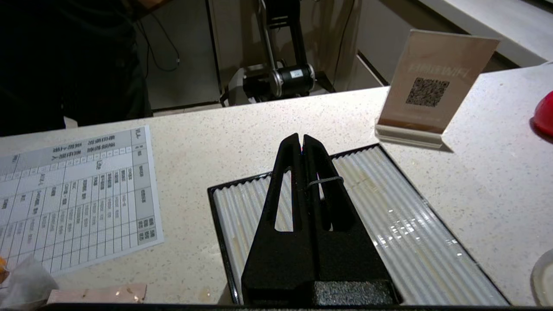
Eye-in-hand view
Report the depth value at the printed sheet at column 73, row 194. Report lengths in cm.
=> The camera is 34.7 centimetres from the printed sheet at column 73, row 194.
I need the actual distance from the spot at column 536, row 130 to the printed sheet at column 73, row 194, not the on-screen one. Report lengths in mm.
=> It's about 692 millimetres.
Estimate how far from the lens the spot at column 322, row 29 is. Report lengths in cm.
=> The spot at column 322, row 29 sits about 168.6 centimetres away.
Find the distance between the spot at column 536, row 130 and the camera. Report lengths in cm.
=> Estimated at 45.3 centimetres.
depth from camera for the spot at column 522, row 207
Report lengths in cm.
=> Around 35.7 centimetres.
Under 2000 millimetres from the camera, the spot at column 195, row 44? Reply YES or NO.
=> YES
